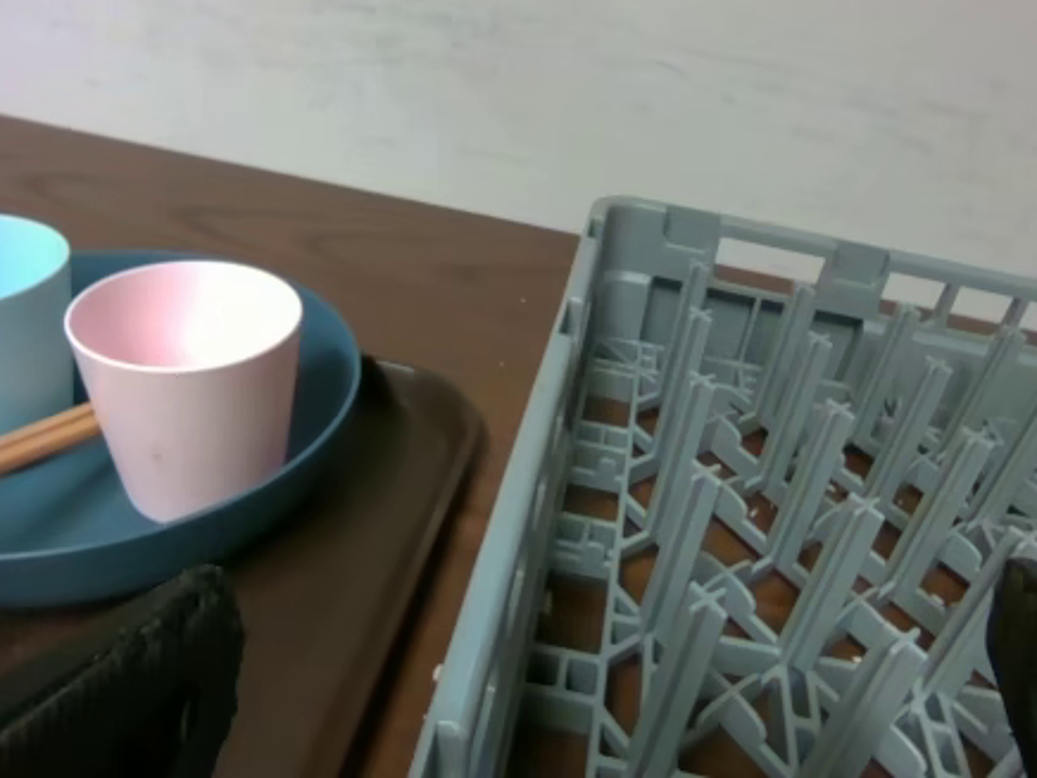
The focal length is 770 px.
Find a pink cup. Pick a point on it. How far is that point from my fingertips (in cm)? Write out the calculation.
Where the fingertips would meet: at (595, 629), depth ~ 9.5 cm
Pink cup: at (184, 324), depth ~ 30.5 cm
Forward = object depth - fingertip depth = 30.5 - 9.5 = 21.0 cm
Right of the fingertips ~ -16.4 cm
Down from the fingertips ~ -4.3 cm
Distance = sqrt(forward**2 + right**2 + down**2) = sqrt(21.0**2 + (-16.4)**2 + (-4.3)**2) = 27.0 cm
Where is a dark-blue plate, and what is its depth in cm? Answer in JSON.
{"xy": [20, 565], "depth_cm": 22.7}
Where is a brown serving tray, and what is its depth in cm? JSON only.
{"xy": [327, 576], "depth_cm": 29.2}
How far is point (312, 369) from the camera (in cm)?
34.5
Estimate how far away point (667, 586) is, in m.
0.271
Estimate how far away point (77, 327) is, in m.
0.256
